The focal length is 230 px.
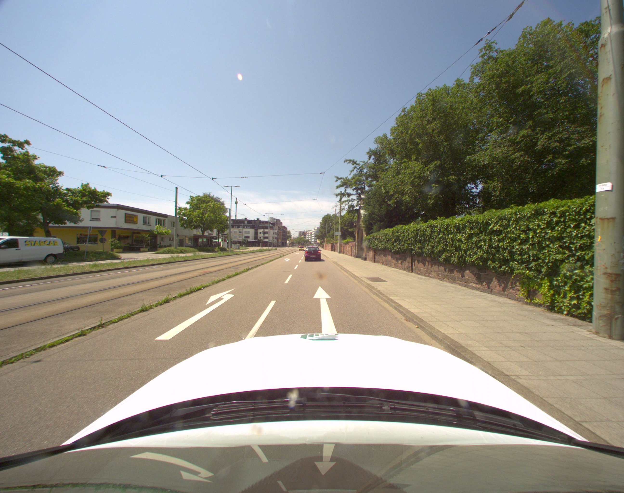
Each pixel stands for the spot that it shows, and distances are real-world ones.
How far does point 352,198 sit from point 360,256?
658 centimetres

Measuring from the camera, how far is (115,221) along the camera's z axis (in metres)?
33.8

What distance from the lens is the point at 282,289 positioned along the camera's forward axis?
8.03 meters

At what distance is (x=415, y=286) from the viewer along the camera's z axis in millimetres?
7930

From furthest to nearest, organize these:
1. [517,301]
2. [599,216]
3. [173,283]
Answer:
[173,283] → [517,301] → [599,216]

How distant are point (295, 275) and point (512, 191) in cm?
1324

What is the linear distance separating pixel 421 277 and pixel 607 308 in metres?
6.34

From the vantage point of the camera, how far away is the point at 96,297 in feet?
22.0

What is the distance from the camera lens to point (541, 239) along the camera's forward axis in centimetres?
501

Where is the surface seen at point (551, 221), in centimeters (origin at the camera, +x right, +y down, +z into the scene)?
(485, -48, 482)

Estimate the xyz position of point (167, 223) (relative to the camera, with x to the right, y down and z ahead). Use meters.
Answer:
(-29.31, -4.19, 45.93)

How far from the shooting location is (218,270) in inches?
554

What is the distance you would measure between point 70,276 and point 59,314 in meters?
7.55

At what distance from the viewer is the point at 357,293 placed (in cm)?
723

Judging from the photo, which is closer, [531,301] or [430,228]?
[531,301]

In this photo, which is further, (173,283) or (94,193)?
(94,193)

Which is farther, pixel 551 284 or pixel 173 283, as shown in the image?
pixel 173 283

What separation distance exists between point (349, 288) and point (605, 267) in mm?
5677

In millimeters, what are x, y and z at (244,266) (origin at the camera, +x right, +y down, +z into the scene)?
(-5095, 1486, 16517)

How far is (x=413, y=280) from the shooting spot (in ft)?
30.4

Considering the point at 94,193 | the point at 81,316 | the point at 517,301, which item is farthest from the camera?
the point at 94,193

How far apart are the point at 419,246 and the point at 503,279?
181 inches

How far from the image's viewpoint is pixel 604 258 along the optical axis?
3.59 m
